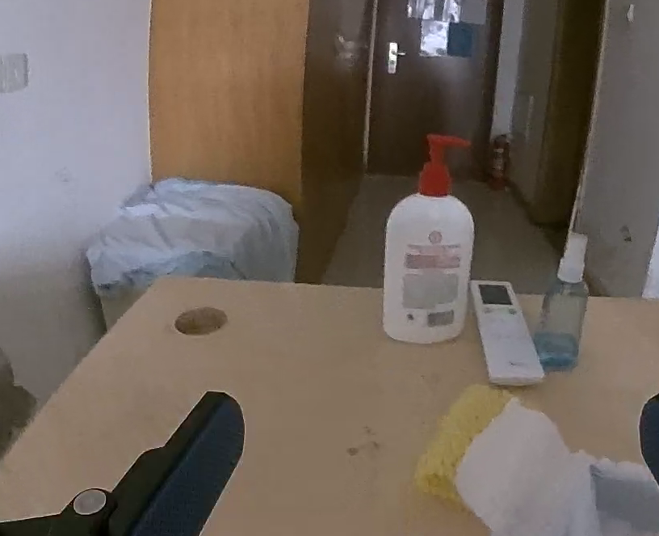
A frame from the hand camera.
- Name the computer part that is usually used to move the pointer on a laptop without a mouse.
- The touchpad
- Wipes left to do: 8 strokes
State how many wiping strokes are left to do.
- 8 strokes
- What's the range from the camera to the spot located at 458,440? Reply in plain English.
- It's about 12.3 in away.
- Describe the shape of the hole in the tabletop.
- Round
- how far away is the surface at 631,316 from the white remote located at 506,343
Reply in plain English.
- I'd say 7.7 in.
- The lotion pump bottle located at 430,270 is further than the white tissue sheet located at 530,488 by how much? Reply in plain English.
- Approximately 5.8 in.
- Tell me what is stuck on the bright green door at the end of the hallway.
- The door is dark brown, not green, and has some papers stuck on it.
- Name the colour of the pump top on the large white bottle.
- Red
